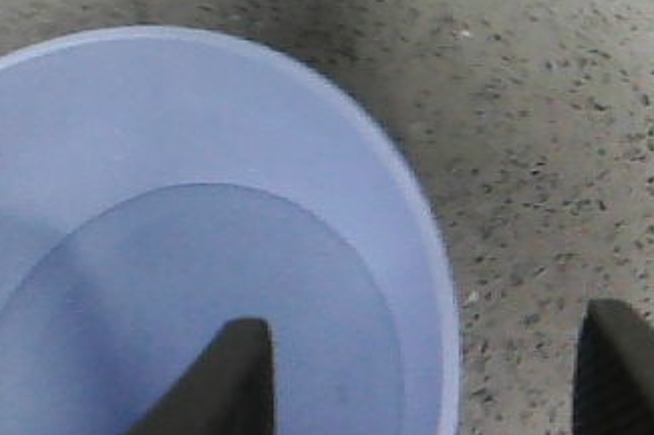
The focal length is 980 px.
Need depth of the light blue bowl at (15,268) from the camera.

Approximately 0.258 m

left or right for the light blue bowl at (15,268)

Left

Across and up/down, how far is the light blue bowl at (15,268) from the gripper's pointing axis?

0.106 m left; 0.057 m down

